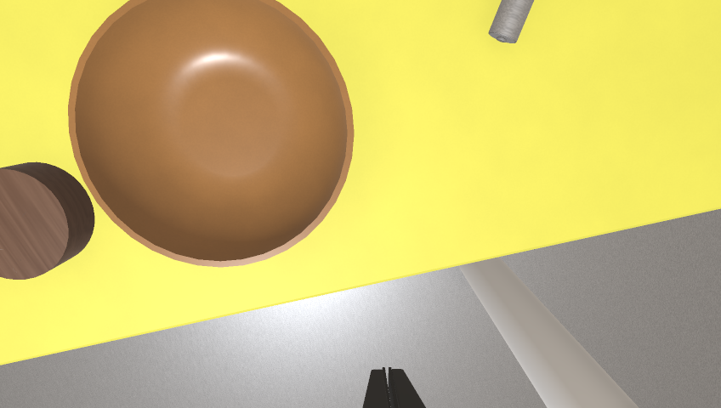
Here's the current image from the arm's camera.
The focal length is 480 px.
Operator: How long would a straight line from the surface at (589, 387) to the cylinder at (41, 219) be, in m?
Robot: Approx. 0.584 meters
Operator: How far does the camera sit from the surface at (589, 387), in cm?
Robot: Approx. 56.8 centimeters
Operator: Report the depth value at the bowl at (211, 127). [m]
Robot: Approx. 0.241 meters
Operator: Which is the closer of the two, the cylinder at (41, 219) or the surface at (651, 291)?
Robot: The cylinder at (41, 219)
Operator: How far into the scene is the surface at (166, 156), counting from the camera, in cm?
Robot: Approx. 24.2 centimeters
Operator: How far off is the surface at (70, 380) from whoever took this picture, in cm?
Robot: Approx. 119.1 centimeters
